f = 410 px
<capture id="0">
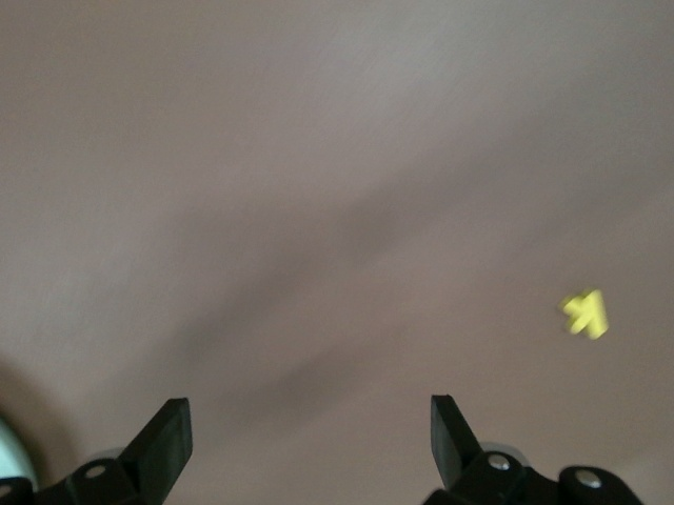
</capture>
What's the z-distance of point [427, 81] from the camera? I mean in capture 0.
24.8 centimetres.
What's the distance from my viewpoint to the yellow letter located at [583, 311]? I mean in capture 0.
28.3 centimetres.
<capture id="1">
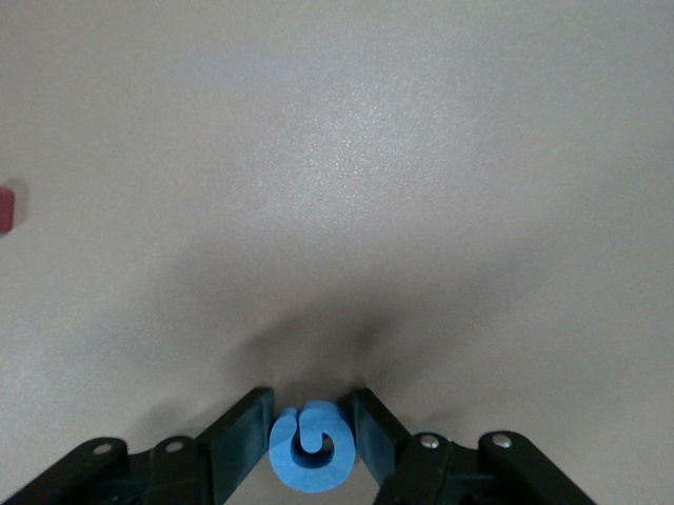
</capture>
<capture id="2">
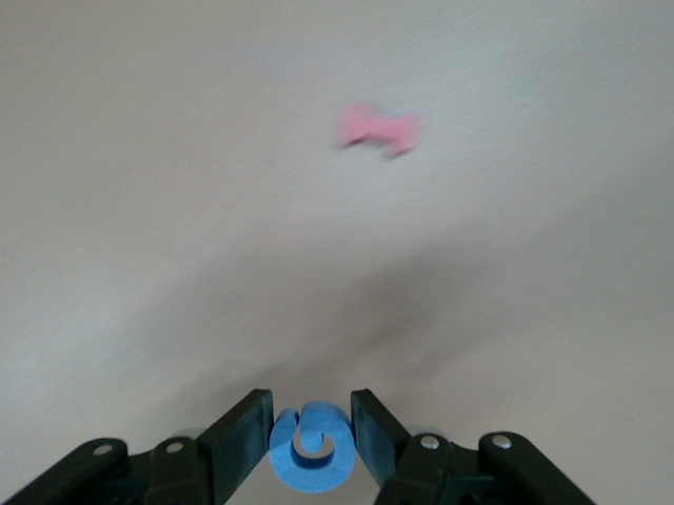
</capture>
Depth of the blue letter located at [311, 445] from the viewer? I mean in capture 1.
14.2 centimetres.
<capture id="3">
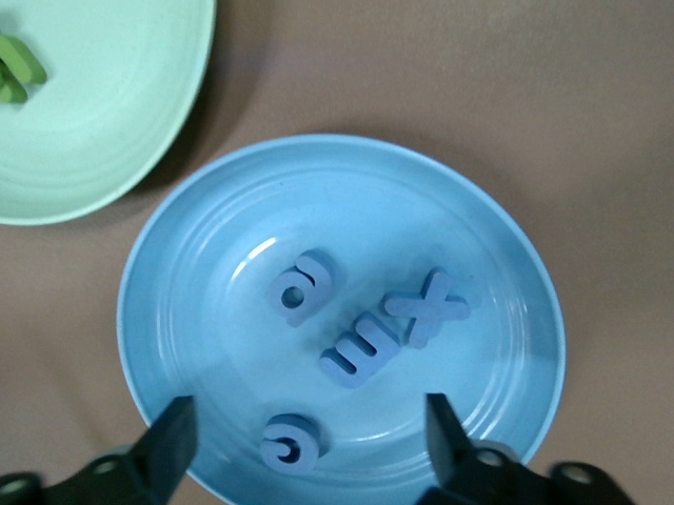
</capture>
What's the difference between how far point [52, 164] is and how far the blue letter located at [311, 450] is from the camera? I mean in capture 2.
5.6 centimetres.
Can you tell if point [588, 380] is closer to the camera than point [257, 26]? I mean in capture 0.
No.
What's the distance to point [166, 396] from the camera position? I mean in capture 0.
28.8 centimetres.
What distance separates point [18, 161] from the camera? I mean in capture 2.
20.1 centimetres.
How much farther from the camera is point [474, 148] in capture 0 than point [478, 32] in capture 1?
11.6 centimetres.
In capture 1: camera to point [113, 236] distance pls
14.7 centimetres.
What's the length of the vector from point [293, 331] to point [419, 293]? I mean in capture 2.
6.4 centimetres.
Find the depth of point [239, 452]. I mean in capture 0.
30.1 centimetres.
